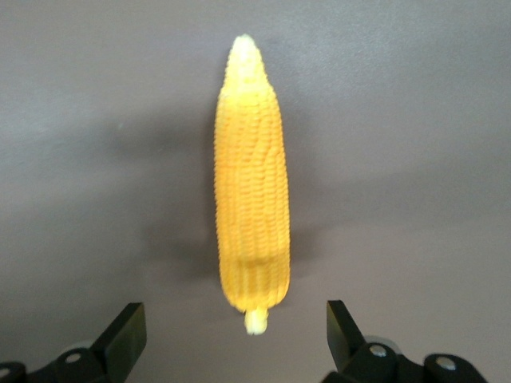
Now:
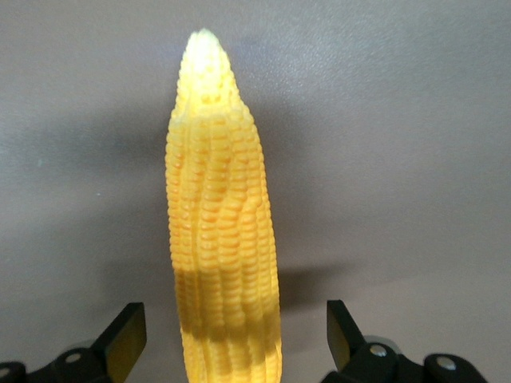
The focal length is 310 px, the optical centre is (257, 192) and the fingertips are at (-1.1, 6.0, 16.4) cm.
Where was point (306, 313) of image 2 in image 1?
[305, 267]
